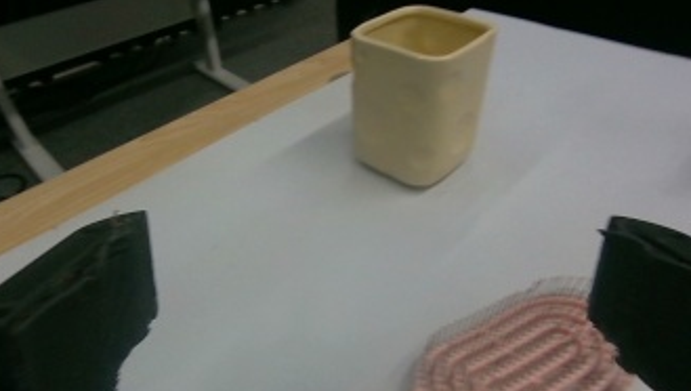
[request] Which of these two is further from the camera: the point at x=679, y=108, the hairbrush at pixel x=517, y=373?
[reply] the point at x=679, y=108
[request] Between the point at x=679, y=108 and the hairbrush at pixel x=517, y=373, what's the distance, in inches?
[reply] 14.4 in
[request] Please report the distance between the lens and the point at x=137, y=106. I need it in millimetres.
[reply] 1750 mm
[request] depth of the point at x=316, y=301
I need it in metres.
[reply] 0.281 m
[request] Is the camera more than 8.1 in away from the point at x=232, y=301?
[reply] yes
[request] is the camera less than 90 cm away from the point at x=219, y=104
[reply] yes
